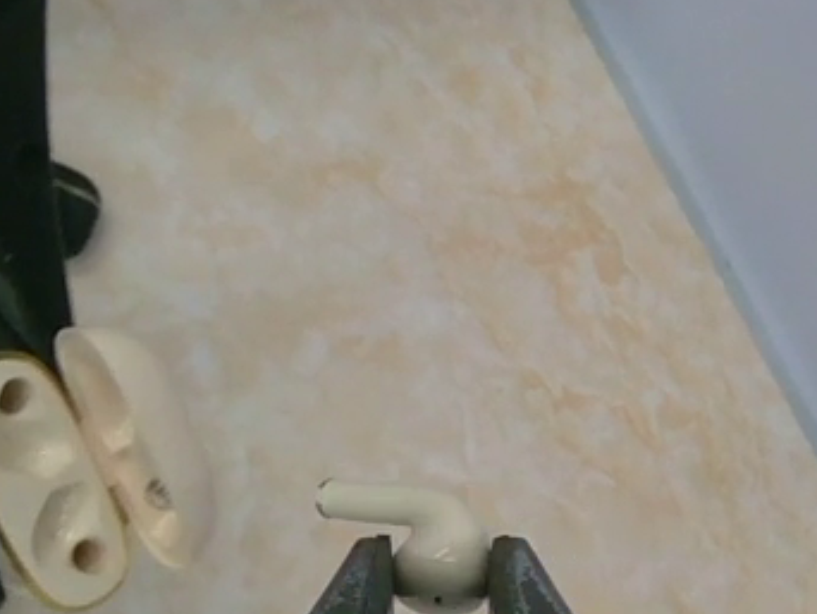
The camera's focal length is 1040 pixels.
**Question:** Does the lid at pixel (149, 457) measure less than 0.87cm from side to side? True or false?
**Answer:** False

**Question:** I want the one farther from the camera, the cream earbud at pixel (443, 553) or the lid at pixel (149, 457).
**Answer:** The lid

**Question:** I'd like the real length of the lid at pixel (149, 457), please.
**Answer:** 4.8cm

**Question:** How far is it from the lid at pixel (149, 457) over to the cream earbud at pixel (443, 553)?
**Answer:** 7.8cm

